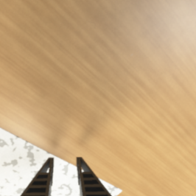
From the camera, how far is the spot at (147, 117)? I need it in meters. Roughly 0.159 meters from the viewpoint.
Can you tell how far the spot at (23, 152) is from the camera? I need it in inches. About 5.6 inches from the camera.
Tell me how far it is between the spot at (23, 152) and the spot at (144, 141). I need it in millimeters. My estimate is 103 millimeters.
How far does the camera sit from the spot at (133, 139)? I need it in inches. Roughly 6.5 inches from the viewpoint.
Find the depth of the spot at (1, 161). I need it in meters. 0.142 meters, roughly.
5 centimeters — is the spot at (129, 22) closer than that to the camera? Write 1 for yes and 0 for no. 0
